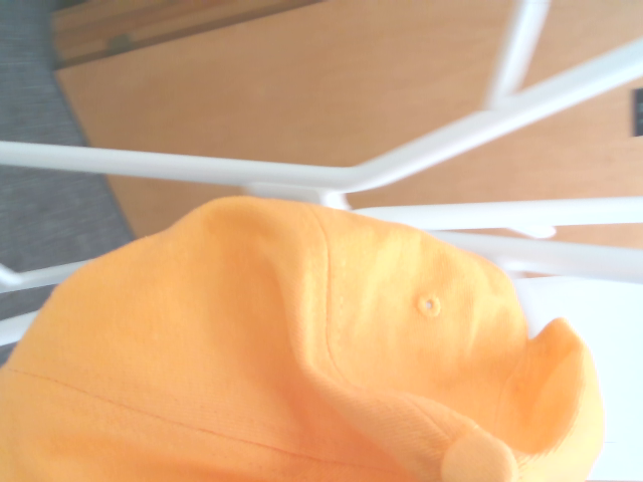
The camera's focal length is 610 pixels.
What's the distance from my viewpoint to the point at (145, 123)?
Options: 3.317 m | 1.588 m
1.588 m
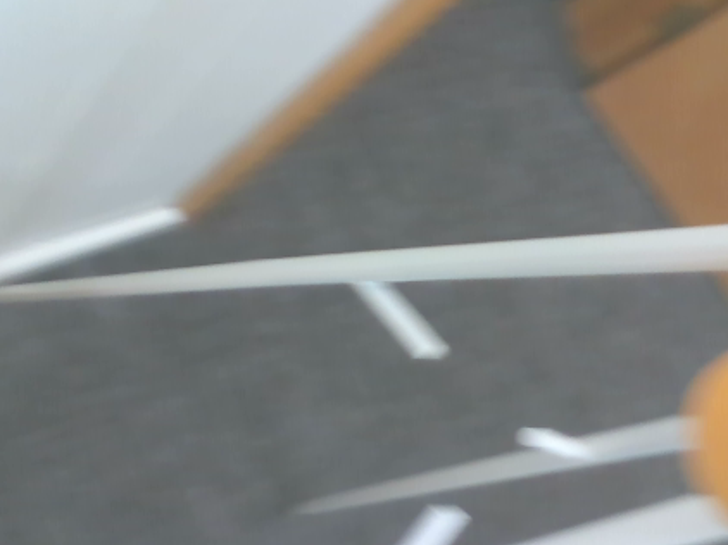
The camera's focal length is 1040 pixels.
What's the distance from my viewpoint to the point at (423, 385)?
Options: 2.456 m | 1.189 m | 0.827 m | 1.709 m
1.709 m
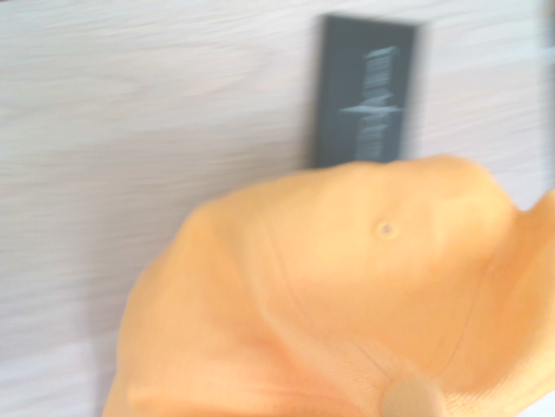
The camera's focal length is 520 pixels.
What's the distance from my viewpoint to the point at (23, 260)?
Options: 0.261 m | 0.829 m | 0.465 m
0.261 m
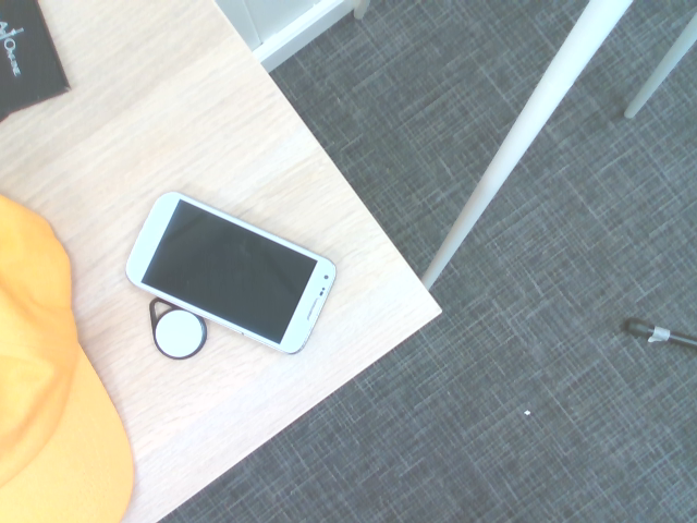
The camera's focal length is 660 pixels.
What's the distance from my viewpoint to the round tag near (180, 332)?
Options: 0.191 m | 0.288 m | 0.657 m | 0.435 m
0.435 m
